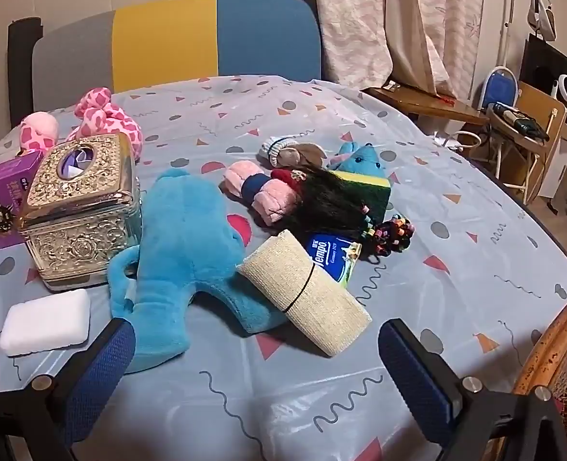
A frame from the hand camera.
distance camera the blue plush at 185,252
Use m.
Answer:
0.219 m
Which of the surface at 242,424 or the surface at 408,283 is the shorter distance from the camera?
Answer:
the surface at 242,424
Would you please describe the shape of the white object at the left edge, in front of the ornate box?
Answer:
Rectangular with rounded corners
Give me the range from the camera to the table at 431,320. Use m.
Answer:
0.256 m
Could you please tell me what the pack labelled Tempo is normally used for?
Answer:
Wiping noses or hands
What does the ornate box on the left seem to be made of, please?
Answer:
It seems to be made of silver-coloured metal with embossed decoration.
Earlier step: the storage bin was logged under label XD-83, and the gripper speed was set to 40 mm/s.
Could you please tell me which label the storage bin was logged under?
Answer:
XD-83
